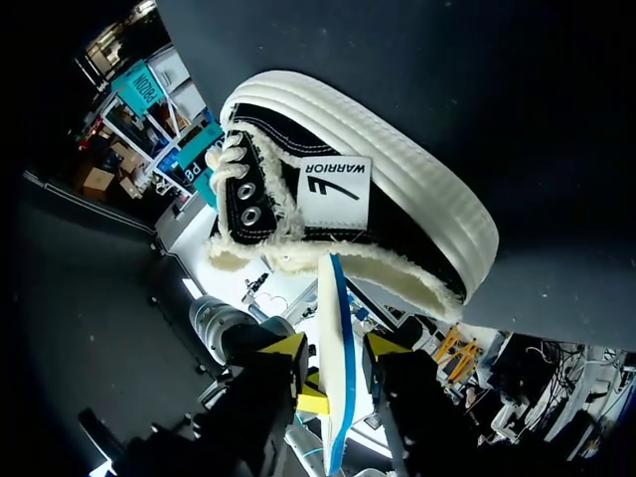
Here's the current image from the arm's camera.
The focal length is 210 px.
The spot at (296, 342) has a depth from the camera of 88 mm.
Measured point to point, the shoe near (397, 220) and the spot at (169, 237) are 3854 mm apart.
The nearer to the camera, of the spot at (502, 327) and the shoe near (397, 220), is the shoe near (397, 220).
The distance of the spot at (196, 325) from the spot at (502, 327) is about 459 mm.
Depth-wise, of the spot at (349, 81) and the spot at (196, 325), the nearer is the spot at (349, 81).
